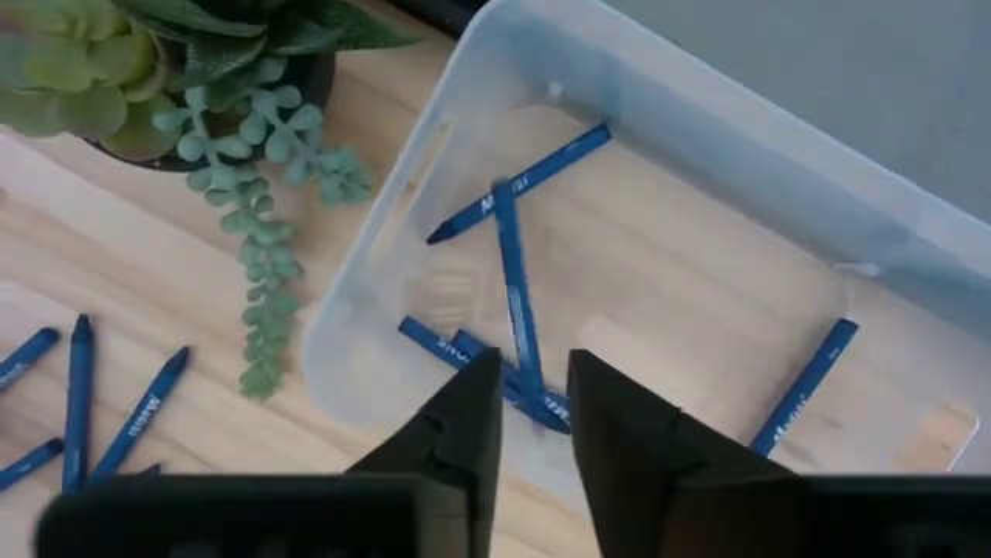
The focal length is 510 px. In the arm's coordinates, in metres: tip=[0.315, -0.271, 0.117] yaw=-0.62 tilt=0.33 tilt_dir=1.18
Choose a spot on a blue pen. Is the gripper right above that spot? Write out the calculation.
Blue pen: at (596, 137)
Going straight down, the gripper lands at: (535, 314)
Gap right in the image ≈ 0.026 m
Gap up in the image ≈ 0.076 m
Image right, in the arm's axes = (cos(yaw), sin(yaw)) = (cos(-0.62), sin(-0.62)) = (0.814, -0.581)
Image up, in the arm's axes = (-sin(yaw), cos(yaw)) = (0.581, 0.814)
Move = gap right · image right + gap up · image up = 0.026 · (0.814, -0.581) + 0.076 · (0.581, 0.814) = (0.065, 0.047) m
Target = tip + move = (0.315, -0.271) + (0.065, 0.047) = (0.380, -0.224) m
Length of the move = √(0.065² + 0.047²) = 0.080 m
Lined up (within 0.02 m)? 0.080 ≥ 0.02, so no
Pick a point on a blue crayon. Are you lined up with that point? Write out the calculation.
Blue crayon: at (28, 354)
Going straight down, the gripper lands at: (535, 314)
Gap right in the image ≈ -0.233 m
Gap up in the image ≈ -0.021 m
Image right, in the arm's axes = (cos(yaw), sin(yaw)) = (cos(-0.62), sin(-0.62)) = (0.814, -0.581)
Image up, in the arm's axes = (-sin(yaw), cos(yaw)) = (0.581, 0.814)
Move = gap right · image right + gap up · image up = -0.233 · (0.814, -0.581) + (-0.021) · (0.581, 0.814) = (-0.202, 0.118) m
Target = tip + move = (0.315, -0.271) + (-0.202, 0.118) = (0.113, -0.153) m
Length of the move = √((-0.202)² + 0.118²) = 0.234 m
Lined up (within 0.02 m)? 0.234 ≥ 0.02, so no
